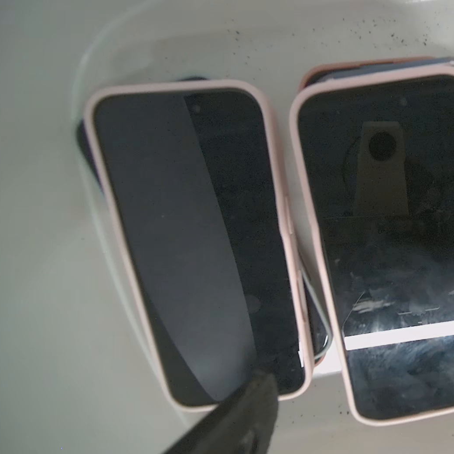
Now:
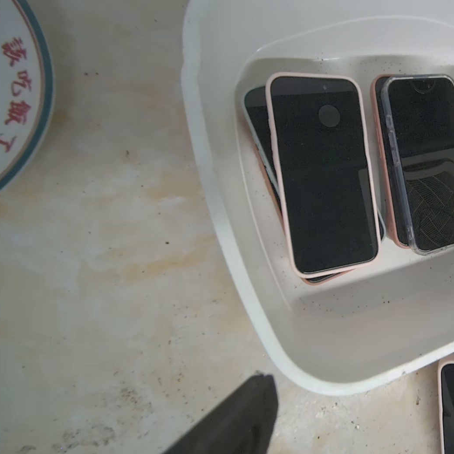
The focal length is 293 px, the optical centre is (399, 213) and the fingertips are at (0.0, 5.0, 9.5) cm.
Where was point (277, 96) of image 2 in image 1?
[111, 135]
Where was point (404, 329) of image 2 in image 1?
out of view
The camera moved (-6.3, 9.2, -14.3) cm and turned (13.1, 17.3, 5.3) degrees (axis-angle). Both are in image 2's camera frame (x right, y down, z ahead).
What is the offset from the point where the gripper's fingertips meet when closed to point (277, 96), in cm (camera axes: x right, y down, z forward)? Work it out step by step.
Same point in image 1: (111, 135)
Lens distortion: small
Corrected for the turn = (111, 135) rotated by (-13.1, -17.3, -5.3) degrees = (-136, 227)
Disparity in x = -136 − 277 = -413 px
Pixels from centre = -136 − 399 = -535 px
Depth = (focal length × move right − pixels from centre × move ahead) / disparity = (293 × (-6.3) − (-535) × (-14.3)) / (-413) = (-1845.9 − 7650.5) / (-413) = -9496.4 / (-413) = 23.0 cm
Right of the camera ≈ -9.6 cm
Down from the camera ≈ -8.6 cm
From the fingertips = (right, down, depth) − fingertips = (-9.6, -8.6, 23.0) − (0.0, 5.0, 9.5) = (-9.6, -13.6, 13.5) cm
If I closed now, would that point be between the fingertips? no
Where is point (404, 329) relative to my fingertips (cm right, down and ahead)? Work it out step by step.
Same point in image 1: out of view, so can't triangulate
Depth by eye ≈ 25.5 cm
Right of the camera ≈ 0.5 cm
Down from the camera ≈ 9.4 cm
From the fingertips = (right, down, depth) − fingertips = (0.5, 9.4, 25.5) − (0.0, 5.0, 9.5) = (0.5, 4.4, 16.0) cm
If I closed now, would that point be between the fingertips? no
